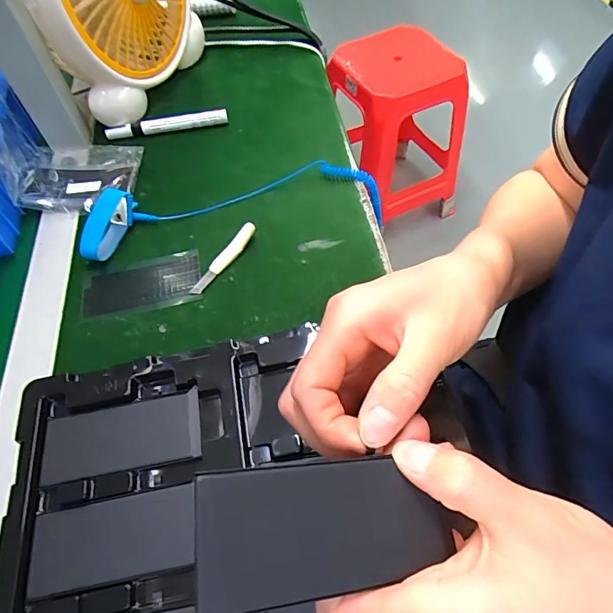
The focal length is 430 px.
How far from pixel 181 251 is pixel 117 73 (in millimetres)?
229

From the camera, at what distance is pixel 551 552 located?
15.0 centimetres

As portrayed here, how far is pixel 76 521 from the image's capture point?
252 mm

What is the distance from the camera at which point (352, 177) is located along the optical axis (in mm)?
458

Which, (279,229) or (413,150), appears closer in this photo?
(279,229)

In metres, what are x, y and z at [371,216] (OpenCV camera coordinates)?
(0.065, -0.090, 0.432)

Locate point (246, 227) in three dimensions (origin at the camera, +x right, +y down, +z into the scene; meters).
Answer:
(-0.057, -0.076, 0.413)

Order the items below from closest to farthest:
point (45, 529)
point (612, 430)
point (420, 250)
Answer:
point (612, 430) < point (45, 529) < point (420, 250)

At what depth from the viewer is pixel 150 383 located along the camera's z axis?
292 mm

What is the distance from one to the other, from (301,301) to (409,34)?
40.62 inches

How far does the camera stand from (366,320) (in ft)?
0.641

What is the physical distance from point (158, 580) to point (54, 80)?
479mm

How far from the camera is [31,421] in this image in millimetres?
281

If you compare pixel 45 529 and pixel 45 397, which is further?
pixel 45 397

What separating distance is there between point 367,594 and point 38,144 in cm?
52.7

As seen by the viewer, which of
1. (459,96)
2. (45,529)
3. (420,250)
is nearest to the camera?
(45,529)

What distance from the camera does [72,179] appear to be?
46.6 cm

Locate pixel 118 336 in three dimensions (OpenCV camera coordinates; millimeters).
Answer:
(-161, 26, 372)

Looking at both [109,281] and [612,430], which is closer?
[612,430]

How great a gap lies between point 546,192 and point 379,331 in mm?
246

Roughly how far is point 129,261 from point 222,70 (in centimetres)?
31.6

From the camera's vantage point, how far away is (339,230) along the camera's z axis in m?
0.426

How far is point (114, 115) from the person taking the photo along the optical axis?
51.0 cm
